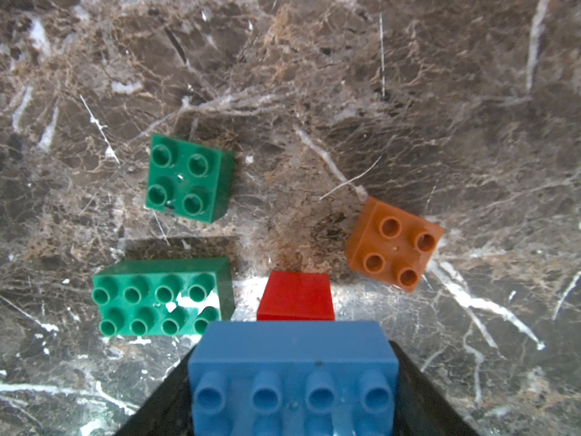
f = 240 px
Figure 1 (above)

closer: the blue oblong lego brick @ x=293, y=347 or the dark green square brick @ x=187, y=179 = the blue oblong lego brick
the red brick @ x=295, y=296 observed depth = 4.4 in
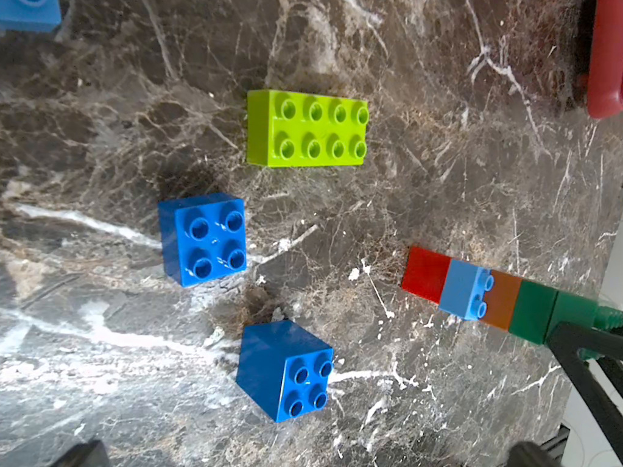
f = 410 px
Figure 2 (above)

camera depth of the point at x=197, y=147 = 7.2 in
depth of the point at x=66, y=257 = 6.1 in
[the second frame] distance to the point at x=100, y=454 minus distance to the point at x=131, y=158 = -2.8 in
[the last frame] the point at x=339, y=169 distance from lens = 9.5 in
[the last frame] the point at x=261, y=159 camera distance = 7.5 in
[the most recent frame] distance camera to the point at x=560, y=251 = 20.5 in
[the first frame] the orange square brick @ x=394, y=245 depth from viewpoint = 4.3 in
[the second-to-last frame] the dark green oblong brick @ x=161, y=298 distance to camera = 4.7 in
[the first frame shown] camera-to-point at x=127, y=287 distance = 4.7 in
